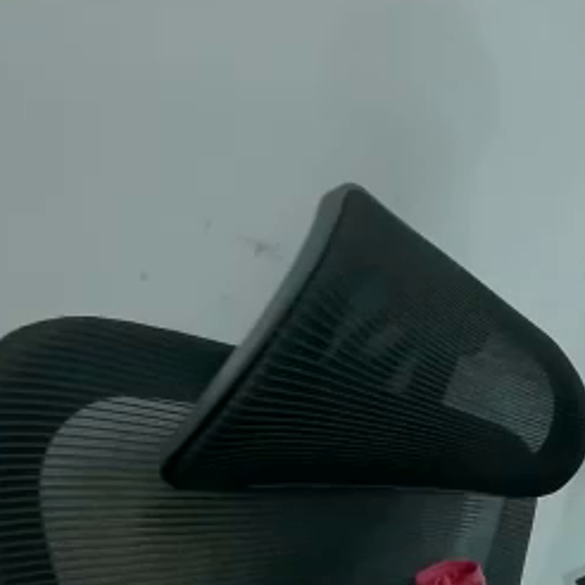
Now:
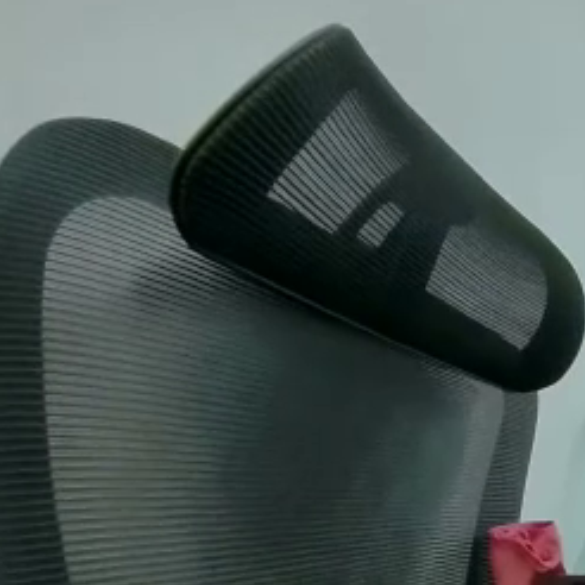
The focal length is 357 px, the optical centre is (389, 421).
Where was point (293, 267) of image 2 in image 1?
[305, 462]
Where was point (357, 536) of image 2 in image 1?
out of view
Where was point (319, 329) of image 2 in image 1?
[331, 490]
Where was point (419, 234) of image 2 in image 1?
[430, 387]
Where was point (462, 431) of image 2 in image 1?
[466, 536]
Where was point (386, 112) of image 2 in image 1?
[397, 271]
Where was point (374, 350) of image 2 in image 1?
[383, 493]
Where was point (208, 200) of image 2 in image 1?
[214, 458]
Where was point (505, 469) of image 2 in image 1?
[505, 555]
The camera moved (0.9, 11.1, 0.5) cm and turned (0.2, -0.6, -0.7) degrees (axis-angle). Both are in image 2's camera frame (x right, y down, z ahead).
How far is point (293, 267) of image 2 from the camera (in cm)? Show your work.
Same point in image 1: (305, 462)
Lens distortion: too large to triangulate
Estimated depth: about 19.2 cm
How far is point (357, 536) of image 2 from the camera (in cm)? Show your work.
Same point in image 1: out of view, so can't triangulate
Estimated depth: about 26.0 cm
